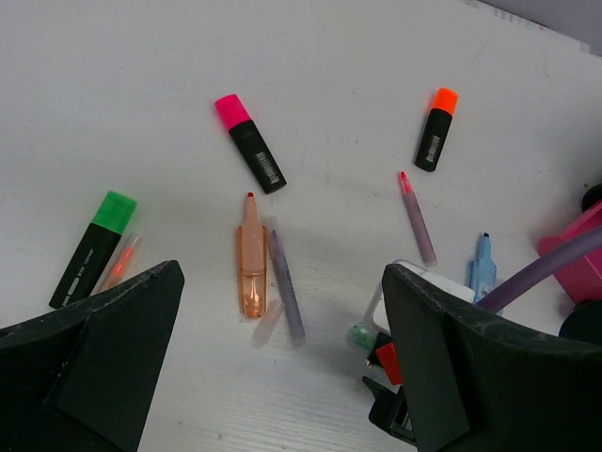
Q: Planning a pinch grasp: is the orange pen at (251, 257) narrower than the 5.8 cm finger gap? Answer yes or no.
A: Yes.
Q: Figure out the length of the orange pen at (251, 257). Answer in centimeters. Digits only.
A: 11.7
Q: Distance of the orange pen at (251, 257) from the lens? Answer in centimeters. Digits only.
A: 33.1
